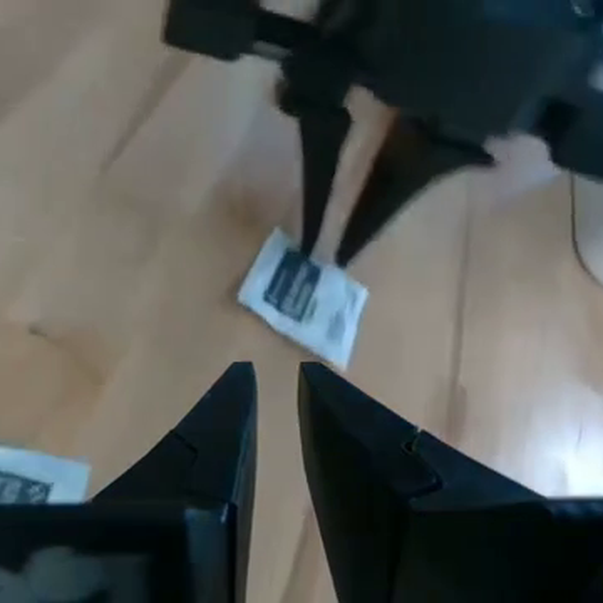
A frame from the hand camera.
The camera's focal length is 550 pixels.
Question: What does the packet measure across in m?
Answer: 0.056

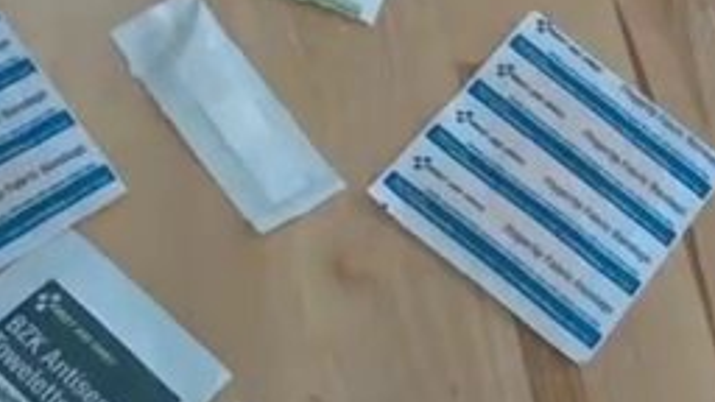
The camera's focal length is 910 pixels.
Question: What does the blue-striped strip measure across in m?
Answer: 0.060

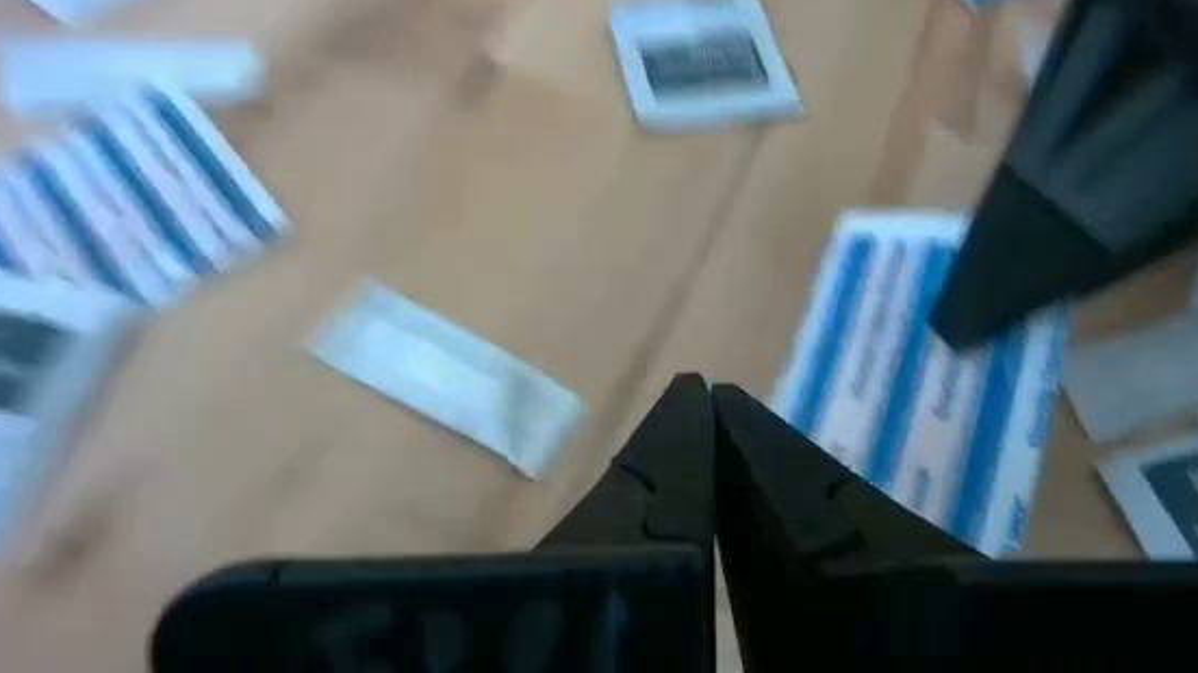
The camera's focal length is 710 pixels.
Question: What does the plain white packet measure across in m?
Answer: 0.022

